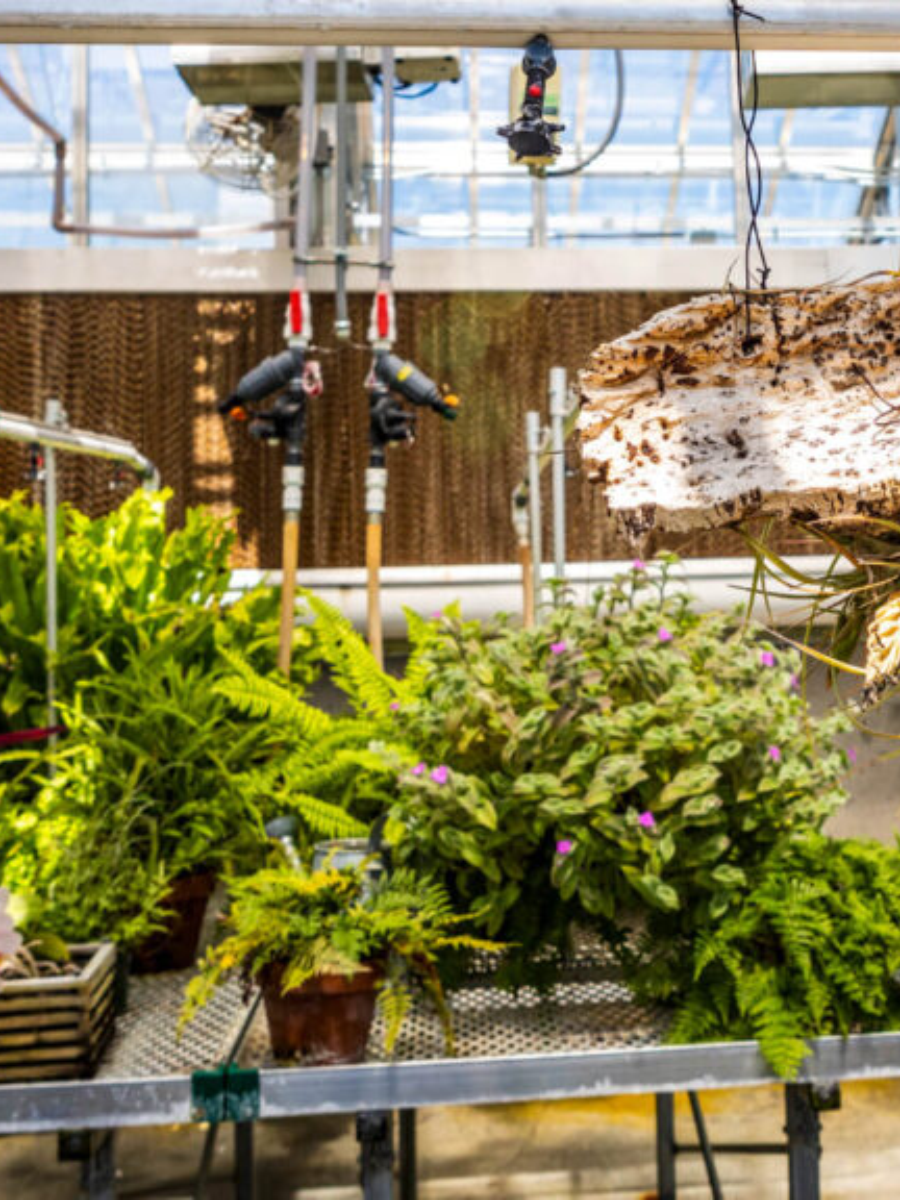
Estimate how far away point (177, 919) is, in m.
2.074
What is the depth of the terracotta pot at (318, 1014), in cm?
162.4
